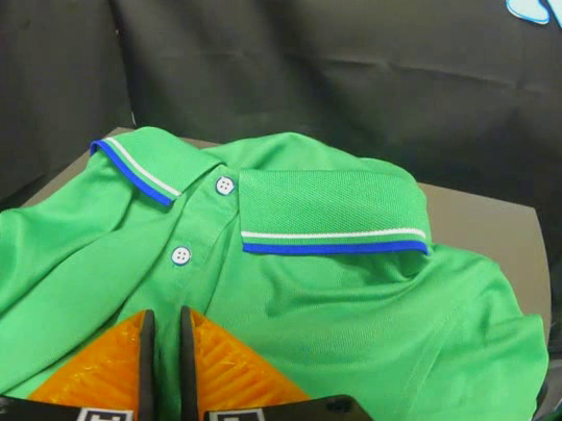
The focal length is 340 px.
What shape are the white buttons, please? Round
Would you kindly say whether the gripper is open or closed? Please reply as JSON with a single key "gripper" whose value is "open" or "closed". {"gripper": "open"}
Which is nearer to the camera, would you say: the green polo shirt at (334, 319) or point (345, 221)? The green polo shirt at (334, 319)
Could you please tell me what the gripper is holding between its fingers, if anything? Nothing
